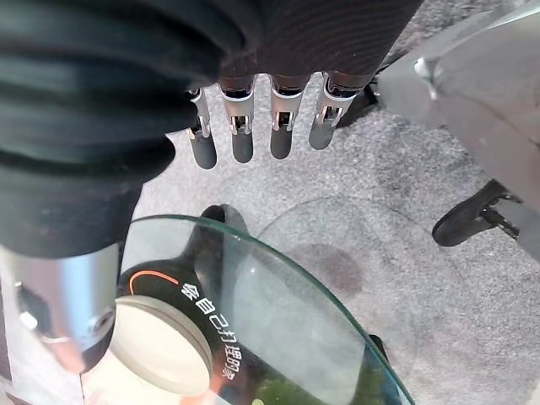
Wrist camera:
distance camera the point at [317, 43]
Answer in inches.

roughly 2.9 in

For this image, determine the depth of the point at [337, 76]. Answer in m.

roughly 0.094 m

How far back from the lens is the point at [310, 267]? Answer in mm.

roughly 767 mm

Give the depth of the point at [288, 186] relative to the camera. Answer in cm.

roughly 67.7 cm

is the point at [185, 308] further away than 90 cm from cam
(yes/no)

no

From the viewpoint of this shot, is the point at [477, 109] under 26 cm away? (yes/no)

yes

